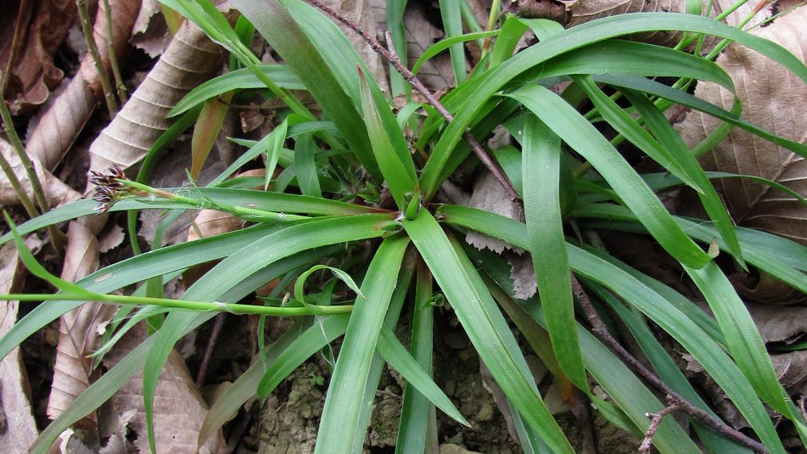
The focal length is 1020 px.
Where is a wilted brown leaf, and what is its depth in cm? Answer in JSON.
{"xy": [792, 124], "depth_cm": 25.3}
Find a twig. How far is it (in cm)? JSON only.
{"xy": [405, 75], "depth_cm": 23.8}
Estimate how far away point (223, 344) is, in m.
0.280
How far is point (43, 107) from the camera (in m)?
0.315
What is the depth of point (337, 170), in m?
0.275
